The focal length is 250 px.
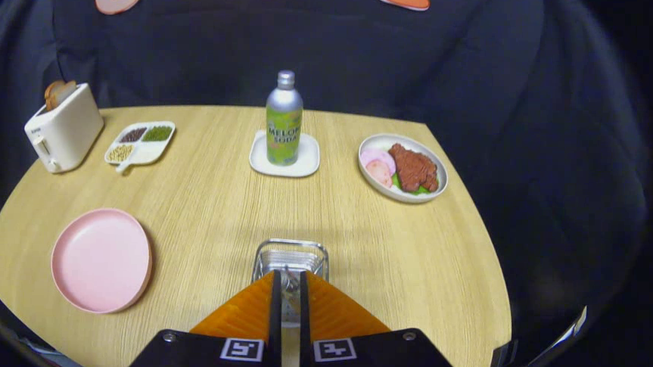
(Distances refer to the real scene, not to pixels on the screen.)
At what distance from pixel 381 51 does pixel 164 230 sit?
688mm

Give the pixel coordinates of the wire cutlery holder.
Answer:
[290, 256]

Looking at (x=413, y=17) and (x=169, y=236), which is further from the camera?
(x=413, y=17)

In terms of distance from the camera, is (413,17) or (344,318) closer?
(344,318)

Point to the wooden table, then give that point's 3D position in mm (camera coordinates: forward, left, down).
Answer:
[210, 210], at (378, 190, 54)

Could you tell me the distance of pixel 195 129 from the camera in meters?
0.537

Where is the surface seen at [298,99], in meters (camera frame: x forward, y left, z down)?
(0.377, 0.042, -0.155)

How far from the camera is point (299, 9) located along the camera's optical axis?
466mm

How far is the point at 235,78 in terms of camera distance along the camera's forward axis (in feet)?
2.080

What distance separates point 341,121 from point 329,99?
13.3cm

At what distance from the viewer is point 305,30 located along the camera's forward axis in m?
0.519

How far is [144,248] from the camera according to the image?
0.924ft

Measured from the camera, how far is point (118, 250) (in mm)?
272

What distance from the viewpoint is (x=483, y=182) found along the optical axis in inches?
30.15

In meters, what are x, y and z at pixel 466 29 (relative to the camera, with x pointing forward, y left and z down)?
(0.480, -0.421, -0.480)

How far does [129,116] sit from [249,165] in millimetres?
481

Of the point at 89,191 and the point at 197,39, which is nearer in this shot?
the point at 89,191

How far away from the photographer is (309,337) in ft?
0.257

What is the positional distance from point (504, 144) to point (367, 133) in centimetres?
52.4
